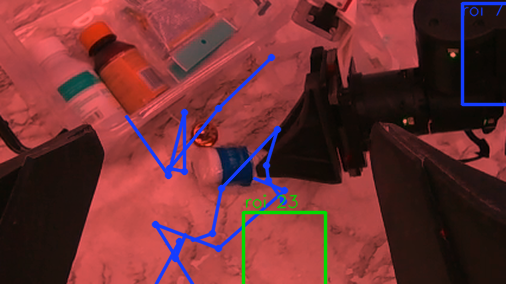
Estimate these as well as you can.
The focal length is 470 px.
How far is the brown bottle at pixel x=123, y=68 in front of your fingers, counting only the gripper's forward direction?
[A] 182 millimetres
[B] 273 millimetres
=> [A] 182 millimetres
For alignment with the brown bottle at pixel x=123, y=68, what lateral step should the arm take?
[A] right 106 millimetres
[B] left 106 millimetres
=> [B] left 106 millimetres
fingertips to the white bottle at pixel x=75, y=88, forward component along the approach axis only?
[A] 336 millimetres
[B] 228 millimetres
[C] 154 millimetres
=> [C] 154 millimetres
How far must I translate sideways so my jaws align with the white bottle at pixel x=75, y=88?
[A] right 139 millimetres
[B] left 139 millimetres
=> [B] left 139 millimetres
